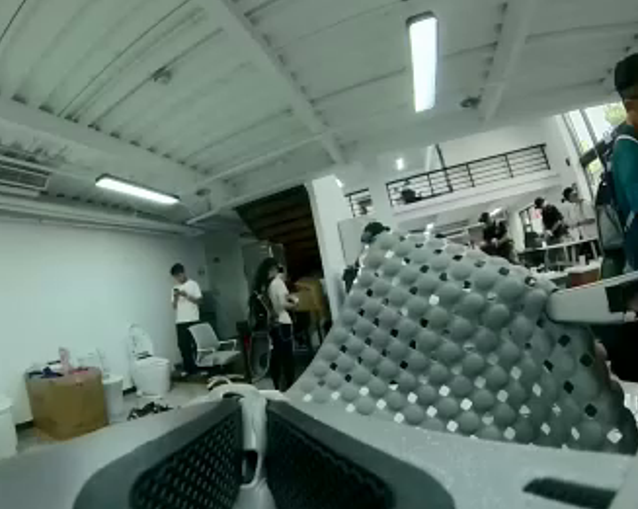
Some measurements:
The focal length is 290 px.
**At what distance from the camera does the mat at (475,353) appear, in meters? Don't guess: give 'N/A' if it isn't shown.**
0.29 metres.

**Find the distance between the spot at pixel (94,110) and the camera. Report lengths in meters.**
1.88 metres.

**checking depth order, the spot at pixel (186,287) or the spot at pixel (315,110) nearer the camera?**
The spot at pixel (315,110).

